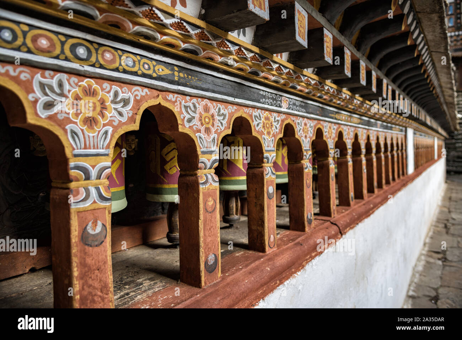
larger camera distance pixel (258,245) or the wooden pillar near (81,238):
Pixel (258,245)
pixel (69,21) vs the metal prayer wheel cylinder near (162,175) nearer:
Pixel (69,21)
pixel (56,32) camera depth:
33.1 in
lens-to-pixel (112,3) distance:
33.7 in
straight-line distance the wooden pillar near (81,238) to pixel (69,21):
20.0 in
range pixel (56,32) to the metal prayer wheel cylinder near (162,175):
26.2 in
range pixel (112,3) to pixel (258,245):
39.8 in
